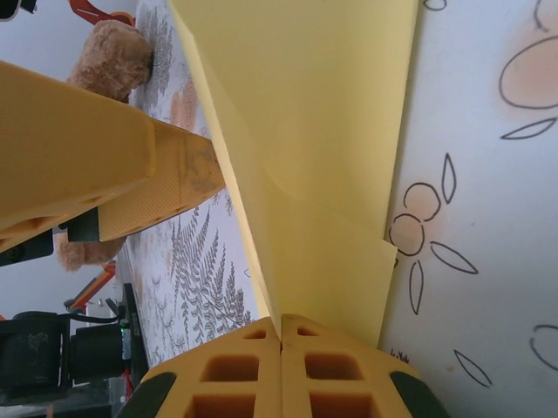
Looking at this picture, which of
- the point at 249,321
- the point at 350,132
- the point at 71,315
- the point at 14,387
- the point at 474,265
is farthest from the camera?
the point at 71,315

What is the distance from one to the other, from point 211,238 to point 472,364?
145mm

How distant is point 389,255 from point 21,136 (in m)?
0.08

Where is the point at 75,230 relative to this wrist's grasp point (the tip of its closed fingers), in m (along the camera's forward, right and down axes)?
(0.047, -0.085, -0.025)

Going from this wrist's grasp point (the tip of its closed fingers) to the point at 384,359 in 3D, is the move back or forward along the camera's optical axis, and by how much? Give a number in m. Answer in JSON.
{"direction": "back", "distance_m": 0.025}

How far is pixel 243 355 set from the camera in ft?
0.23

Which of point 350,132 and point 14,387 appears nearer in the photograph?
point 350,132

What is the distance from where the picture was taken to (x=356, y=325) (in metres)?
0.09

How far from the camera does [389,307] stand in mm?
79

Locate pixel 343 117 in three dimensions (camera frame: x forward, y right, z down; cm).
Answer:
(8.4, 1.6, -2.2)

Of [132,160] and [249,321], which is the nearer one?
[132,160]

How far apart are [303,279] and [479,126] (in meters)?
0.05

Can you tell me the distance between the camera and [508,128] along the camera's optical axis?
2.24 inches

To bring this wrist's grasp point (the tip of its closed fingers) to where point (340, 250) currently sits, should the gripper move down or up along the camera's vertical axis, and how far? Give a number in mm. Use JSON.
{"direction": "up", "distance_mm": 24}

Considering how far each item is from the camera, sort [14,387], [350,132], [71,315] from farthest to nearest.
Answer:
[71,315] > [14,387] > [350,132]

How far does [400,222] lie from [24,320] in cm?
43.6

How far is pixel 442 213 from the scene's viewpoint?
0.07m

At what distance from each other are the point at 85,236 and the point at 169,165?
1.88 inches

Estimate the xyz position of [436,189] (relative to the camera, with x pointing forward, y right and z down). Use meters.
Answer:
(0.069, 0.031, -0.004)

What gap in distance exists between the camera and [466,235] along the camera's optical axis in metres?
0.06

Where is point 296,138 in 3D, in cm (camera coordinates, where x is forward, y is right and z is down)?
(8.8, 0.4, -1.8)

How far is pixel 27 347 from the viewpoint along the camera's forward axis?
0.35 meters

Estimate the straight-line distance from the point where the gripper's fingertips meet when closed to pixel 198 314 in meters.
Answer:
0.13

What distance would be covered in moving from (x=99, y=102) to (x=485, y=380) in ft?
0.29

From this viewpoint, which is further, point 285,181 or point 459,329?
point 285,181

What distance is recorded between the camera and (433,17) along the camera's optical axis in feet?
0.23

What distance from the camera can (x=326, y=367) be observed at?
0.240 feet
